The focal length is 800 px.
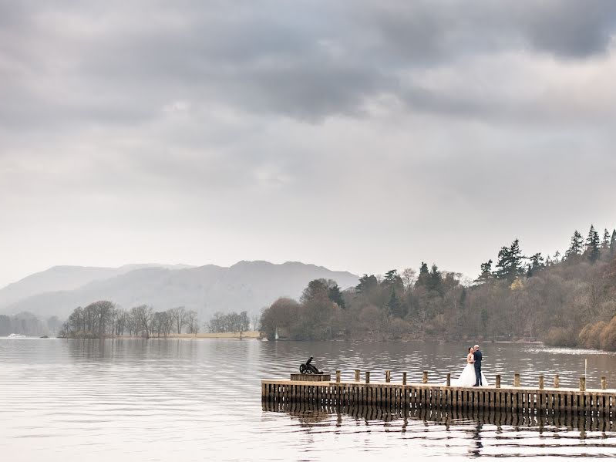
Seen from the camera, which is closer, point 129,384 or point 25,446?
point 25,446

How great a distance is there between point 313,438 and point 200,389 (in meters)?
32.0

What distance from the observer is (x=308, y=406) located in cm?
5794

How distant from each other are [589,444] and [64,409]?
35.3 metres

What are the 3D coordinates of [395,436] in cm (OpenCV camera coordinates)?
(487, 1150, 4490)

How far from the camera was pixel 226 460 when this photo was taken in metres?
37.5

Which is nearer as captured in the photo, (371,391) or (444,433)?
(444,433)

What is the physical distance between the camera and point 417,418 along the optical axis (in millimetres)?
52663

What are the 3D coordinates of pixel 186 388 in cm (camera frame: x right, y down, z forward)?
(-1140, 1473, 7513)

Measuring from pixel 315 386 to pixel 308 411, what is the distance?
4043 mm

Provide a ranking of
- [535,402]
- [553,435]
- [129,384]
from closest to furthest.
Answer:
[553,435] < [535,402] < [129,384]

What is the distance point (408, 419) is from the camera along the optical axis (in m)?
52.4

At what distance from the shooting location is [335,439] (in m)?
43.9

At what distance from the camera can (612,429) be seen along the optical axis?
47595 millimetres

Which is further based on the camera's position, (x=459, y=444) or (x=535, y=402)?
(x=535, y=402)

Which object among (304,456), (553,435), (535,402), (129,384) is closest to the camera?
(304,456)

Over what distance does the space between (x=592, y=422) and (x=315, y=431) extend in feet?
58.4

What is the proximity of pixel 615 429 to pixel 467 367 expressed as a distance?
12620 mm

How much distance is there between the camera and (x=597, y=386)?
71260 millimetres

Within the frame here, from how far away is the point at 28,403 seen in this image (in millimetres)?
61356

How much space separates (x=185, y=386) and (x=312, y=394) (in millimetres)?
22209

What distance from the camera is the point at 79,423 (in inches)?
1977

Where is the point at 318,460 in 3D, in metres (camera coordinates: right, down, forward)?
(0.51, 10.77, 37.78)
